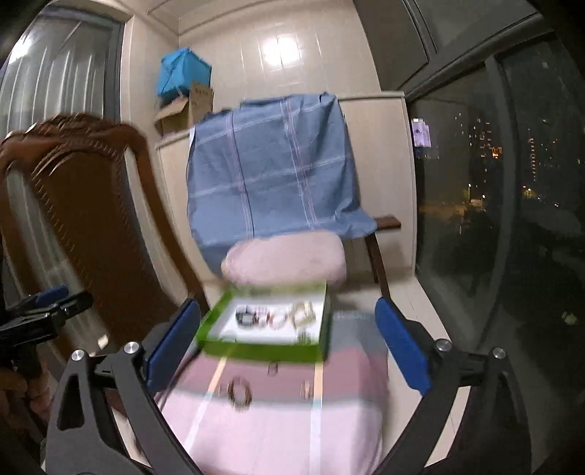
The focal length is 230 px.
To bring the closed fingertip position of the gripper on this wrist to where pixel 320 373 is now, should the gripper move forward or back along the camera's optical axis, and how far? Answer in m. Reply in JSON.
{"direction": "forward", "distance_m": 0.226}

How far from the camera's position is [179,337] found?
0.086m

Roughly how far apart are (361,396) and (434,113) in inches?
42.04

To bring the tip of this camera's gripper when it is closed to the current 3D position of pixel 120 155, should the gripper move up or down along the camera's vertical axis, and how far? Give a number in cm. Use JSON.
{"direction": "up", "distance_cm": 22.5}

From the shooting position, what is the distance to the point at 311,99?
3.335 feet

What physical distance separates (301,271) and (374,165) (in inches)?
31.60

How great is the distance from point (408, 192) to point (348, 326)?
0.952 metres

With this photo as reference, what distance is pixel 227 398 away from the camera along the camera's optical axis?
0.323 m

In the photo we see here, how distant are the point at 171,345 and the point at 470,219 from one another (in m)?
0.931

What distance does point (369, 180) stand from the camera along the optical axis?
1.126 metres

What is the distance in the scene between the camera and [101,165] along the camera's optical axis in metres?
0.332

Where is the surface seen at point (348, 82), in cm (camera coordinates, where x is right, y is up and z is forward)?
(42.3, 111.2, 128.9)

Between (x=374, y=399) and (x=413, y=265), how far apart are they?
1151 millimetres

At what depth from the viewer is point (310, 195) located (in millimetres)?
1164

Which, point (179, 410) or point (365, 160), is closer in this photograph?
point (179, 410)

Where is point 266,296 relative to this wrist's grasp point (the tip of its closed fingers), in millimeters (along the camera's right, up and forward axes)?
(-61, -122, 455)

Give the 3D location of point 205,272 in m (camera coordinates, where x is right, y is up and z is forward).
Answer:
(-0.601, -0.250, 1.521)

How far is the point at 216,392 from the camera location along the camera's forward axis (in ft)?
1.108

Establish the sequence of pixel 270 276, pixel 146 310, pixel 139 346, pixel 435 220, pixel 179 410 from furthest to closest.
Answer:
pixel 435 220
pixel 270 276
pixel 146 310
pixel 179 410
pixel 139 346

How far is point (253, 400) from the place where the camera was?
31.7 centimetres

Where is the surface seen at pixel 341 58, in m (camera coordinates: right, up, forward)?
(0.381, 1.312, 1.232)

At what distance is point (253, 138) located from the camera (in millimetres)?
1114

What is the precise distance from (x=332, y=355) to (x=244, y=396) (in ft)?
0.604

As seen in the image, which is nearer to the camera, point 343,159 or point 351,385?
point 351,385

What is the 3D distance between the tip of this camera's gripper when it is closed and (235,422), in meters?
0.321

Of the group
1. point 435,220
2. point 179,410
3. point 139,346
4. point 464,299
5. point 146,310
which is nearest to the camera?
point 139,346

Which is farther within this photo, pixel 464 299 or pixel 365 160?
pixel 365 160
